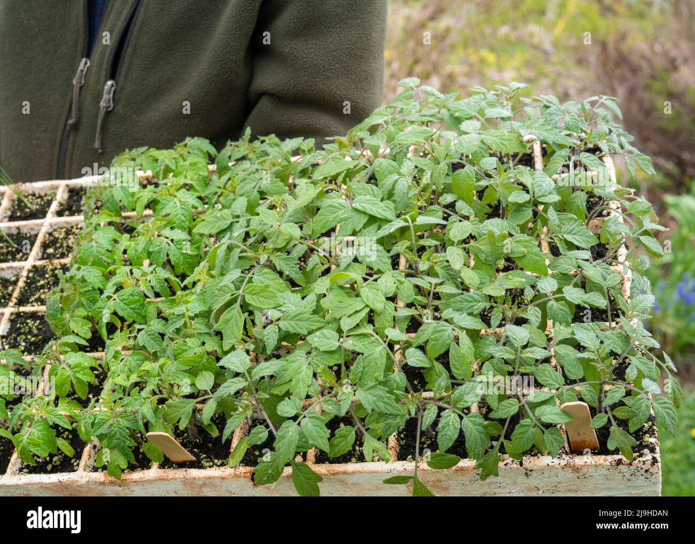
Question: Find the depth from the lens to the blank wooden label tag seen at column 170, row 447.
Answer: 60.0 centimeters

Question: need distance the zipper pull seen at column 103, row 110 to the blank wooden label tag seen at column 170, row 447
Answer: 40.4 centimeters

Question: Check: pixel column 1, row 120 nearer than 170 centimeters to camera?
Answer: yes

